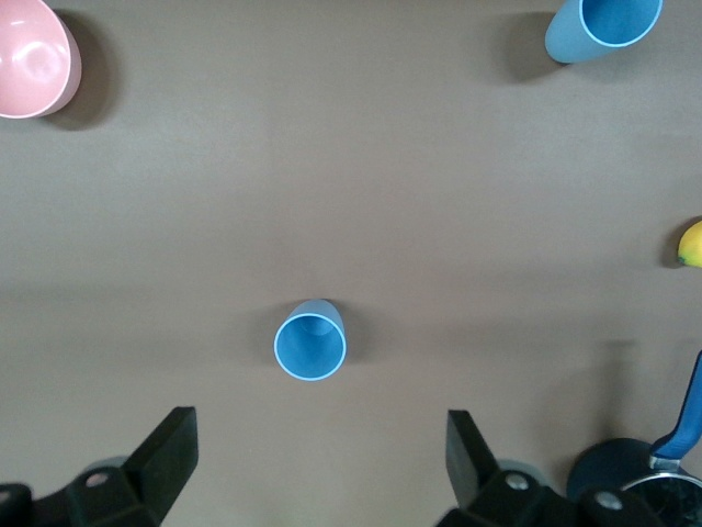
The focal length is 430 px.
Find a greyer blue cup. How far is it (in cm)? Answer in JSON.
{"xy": [576, 26], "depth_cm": 43.1}
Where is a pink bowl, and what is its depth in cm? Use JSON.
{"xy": [40, 57], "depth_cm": 50.1}
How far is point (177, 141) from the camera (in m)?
0.523
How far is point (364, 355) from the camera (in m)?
0.576
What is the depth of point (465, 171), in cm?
52.9
